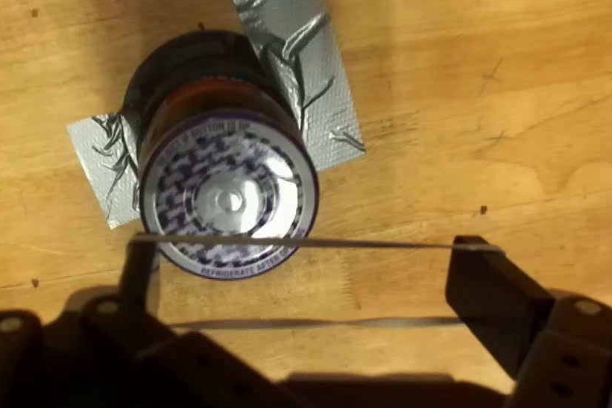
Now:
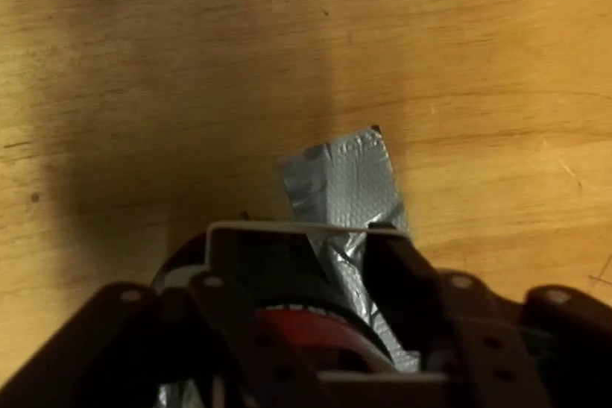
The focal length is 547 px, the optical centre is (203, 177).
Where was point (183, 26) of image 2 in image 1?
out of view
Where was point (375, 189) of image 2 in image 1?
[305, 3]
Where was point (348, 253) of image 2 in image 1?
[285, 56]
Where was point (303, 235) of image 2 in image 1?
[247, 41]
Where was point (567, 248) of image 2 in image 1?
[465, 51]
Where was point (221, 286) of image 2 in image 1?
on the gripper
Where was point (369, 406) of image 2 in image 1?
on the gripper
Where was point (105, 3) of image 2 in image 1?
out of view
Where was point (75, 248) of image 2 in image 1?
[69, 54]
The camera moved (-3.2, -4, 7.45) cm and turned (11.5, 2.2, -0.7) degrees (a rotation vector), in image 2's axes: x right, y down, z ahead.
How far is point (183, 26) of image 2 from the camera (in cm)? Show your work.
Match in image 1: out of view, so can't triangulate
Estimated depth ≈ 23.7 cm
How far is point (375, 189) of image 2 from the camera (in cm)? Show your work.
Match in image 1: (305, 3)
Lens distortion: small
Corrected for the turn = (305, 3) rotated by (-11.5, -2.2, 0.7) degrees = (281, 120)
Disparity in x = 281 − 375 = -94 px
Pixels from centre = 281 − 203 = 78 px
Depth = (focal length × move right − pixels from centre × move ahead) ÷ disparity = (547 × (-3.2) − 78 × 7.45) ÷ (-94) = (-1750.4 − 581.1) ÷ (-94) = -2331.5 ÷ (-94) = 24.8 cm
